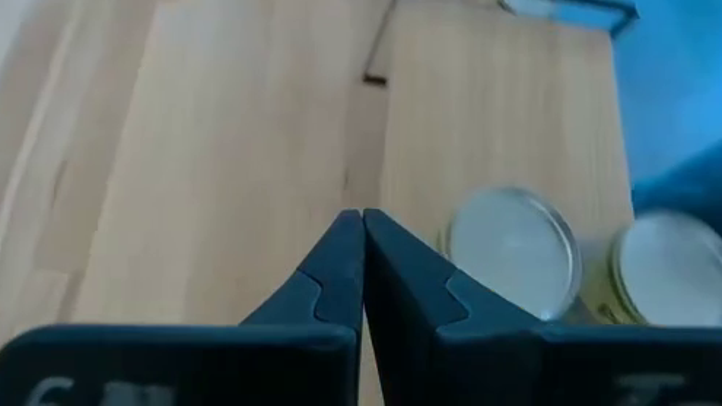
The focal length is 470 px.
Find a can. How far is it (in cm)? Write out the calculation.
Location: (506, 240)
Endpoints: (458, 209), (579, 282)
Size in pixels = √((579 − 458)² + (282 − 209)²) = 141 px
True size ≈ 6.9 cm
Depth = focal length × true size ÷ size in pixels = 470 × 6.9 ÷ 141 = 23.0 cm
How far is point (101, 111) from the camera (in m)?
0.50
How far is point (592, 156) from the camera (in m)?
0.38
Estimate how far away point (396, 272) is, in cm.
7.4
